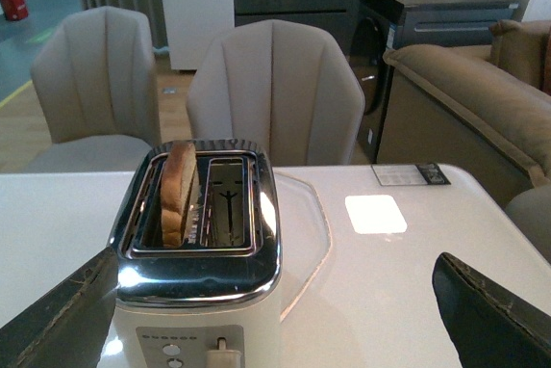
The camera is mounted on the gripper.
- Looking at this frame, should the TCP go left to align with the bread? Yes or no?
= yes
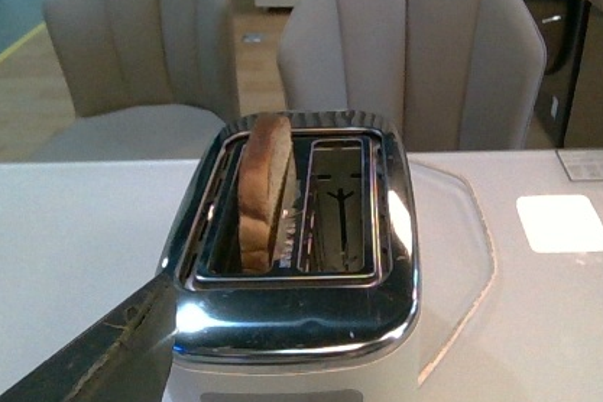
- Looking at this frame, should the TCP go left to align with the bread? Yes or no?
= yes
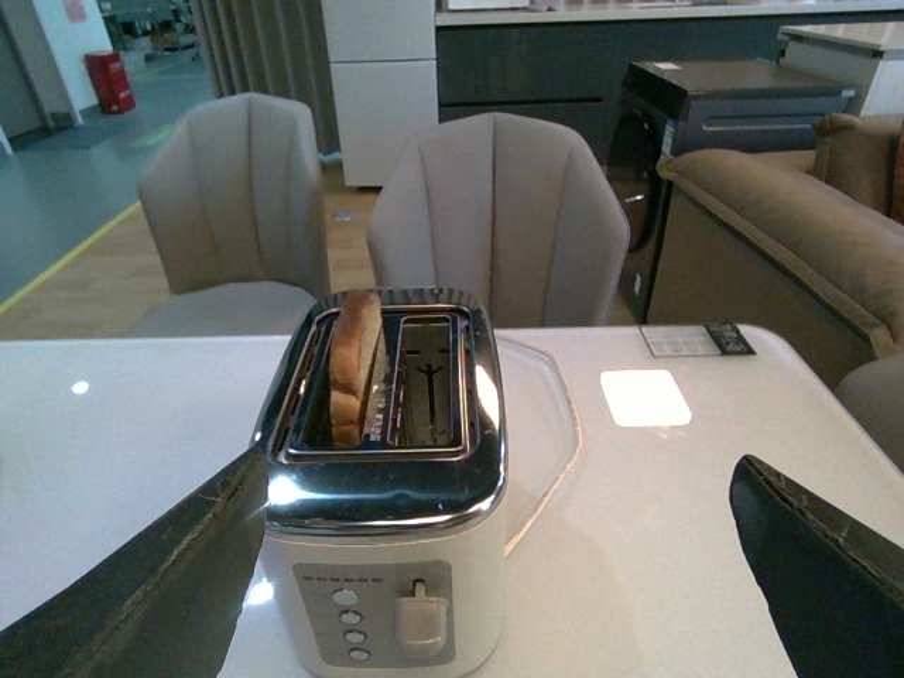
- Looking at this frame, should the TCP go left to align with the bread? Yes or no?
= yes
